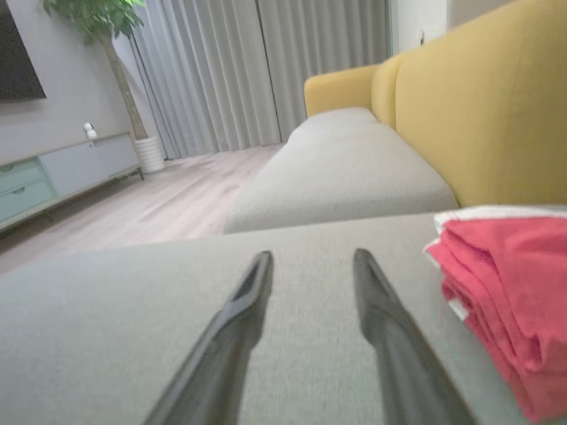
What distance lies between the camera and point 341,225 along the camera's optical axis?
0.45 meters

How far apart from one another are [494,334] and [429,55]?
3.253ft

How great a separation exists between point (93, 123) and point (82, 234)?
5.529 feet

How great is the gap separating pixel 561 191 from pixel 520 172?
0.267 feet

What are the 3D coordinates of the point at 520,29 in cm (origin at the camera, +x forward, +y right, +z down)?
(44.0, 37.7, -29.4)

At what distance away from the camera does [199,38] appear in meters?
3.58

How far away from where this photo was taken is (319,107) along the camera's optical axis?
9.264ft

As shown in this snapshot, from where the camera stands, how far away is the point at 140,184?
9.860ft

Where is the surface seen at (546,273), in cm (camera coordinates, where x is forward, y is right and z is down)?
(16.7, 16.9, 3.9)

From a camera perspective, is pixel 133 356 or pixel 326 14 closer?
pixel 133 356

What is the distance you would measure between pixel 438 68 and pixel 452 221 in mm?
736

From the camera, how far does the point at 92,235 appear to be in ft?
5.97

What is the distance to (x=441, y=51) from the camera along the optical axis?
2.598 ft

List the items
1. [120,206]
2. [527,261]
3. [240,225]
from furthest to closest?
[120,206], [240,225], [527,261]

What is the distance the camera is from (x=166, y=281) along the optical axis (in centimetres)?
37.2

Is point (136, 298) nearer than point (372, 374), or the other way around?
point (372, 374)

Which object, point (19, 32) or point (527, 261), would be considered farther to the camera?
point (19, 32)

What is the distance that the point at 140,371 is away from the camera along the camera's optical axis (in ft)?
0.80

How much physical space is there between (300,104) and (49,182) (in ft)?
8.65

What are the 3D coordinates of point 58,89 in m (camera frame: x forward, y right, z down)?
(2.740, -1.971, -1.076)

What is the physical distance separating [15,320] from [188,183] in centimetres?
235.4

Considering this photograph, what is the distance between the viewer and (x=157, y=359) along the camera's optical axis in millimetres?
250

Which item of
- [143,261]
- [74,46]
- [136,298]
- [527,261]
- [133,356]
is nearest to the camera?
[527,261]
